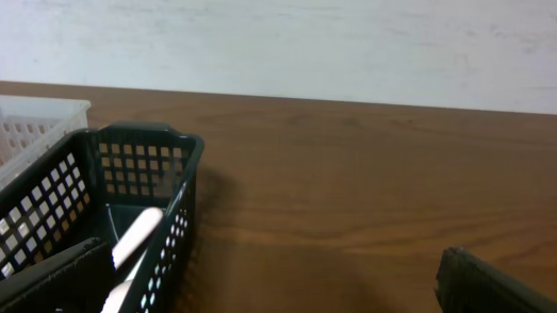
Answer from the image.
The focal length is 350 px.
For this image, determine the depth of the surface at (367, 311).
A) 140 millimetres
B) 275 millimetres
B)
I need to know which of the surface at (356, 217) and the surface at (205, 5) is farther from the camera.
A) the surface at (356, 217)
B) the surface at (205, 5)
B)
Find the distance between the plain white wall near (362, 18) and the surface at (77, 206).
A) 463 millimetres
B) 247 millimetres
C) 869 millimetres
A)
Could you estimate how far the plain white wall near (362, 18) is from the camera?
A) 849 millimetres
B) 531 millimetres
B)
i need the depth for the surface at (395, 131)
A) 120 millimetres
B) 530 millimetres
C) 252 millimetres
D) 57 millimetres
B)
